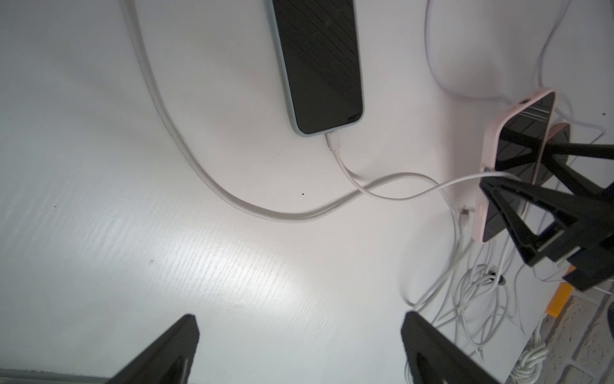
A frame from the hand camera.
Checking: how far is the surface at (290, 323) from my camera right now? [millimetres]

~240 mm

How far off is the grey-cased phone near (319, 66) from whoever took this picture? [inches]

~7.2 in

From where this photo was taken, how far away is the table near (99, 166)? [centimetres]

~14.8 cm

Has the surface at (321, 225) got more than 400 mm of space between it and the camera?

nope

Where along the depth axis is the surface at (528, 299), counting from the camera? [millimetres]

~466 mm

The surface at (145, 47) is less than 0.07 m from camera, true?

nope

